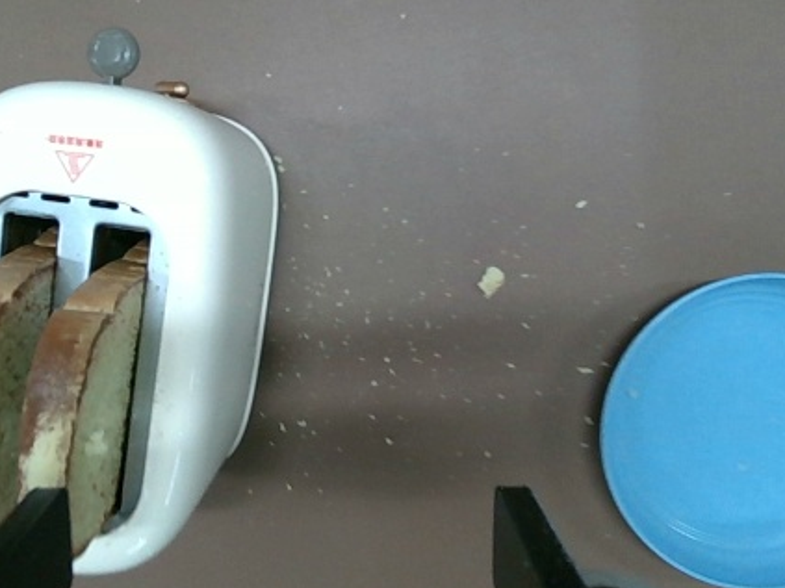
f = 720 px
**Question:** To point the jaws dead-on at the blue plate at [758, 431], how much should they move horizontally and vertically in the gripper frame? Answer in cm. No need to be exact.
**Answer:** Right 28 centimetres, then down 9 centimetres

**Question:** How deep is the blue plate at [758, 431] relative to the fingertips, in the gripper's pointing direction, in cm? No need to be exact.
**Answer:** 28 centimetres

